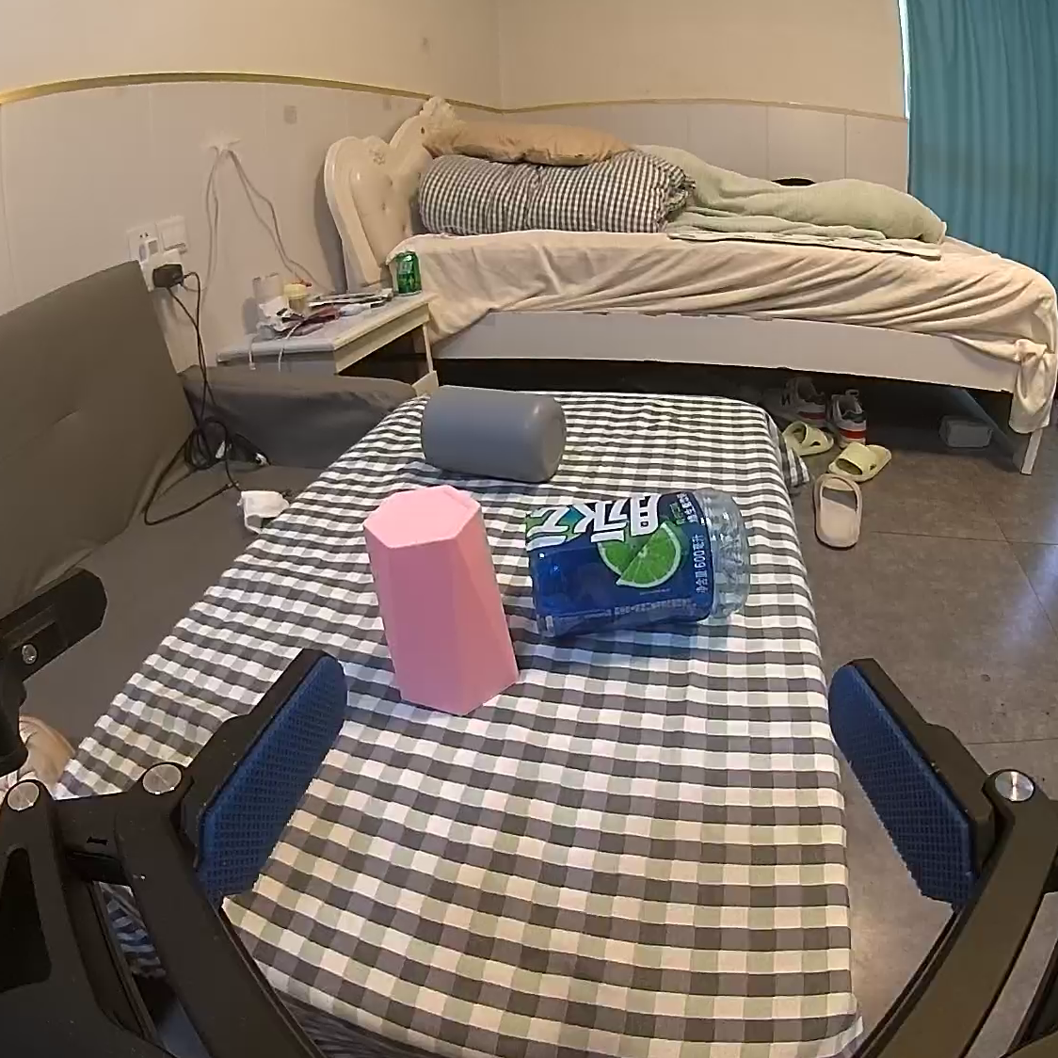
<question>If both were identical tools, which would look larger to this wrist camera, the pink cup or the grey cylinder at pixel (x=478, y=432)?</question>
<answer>the pink cup</answer>
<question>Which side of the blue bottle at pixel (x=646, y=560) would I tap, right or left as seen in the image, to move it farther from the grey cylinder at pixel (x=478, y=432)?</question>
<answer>left</answer>
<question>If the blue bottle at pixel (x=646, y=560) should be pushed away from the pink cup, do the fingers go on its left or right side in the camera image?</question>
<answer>left</answer>
